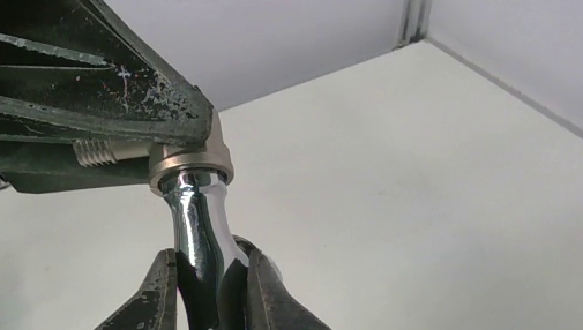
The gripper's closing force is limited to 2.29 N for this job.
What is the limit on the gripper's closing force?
2.29 N
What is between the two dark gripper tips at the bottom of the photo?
A shiny chrome part
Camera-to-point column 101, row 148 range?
154 mm.
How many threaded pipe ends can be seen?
One
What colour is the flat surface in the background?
White
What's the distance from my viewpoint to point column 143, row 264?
502 mm.
